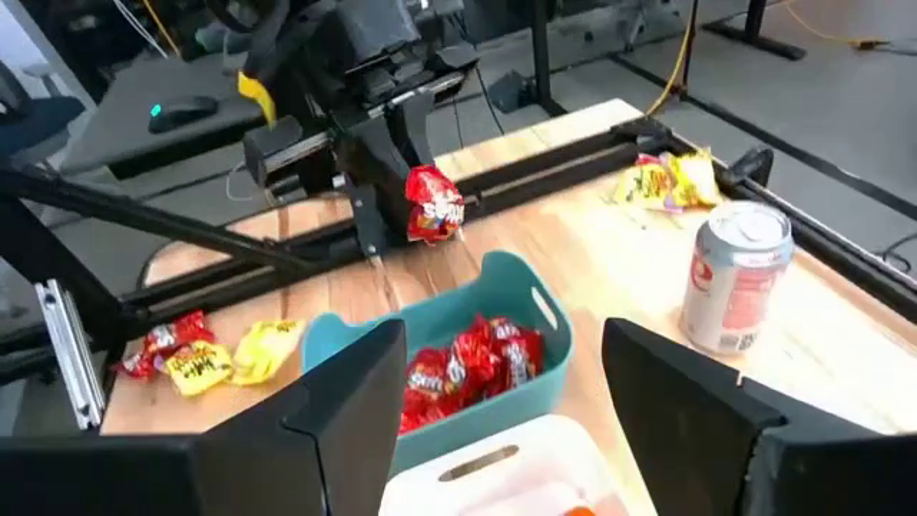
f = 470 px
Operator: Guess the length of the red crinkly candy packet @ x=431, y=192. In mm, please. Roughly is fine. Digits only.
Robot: 58
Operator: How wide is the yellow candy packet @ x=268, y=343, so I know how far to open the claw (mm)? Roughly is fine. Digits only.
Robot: 79
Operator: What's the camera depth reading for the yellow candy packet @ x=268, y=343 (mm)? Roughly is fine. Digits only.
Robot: 484
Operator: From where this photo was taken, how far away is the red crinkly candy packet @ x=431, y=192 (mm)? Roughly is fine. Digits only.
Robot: 328
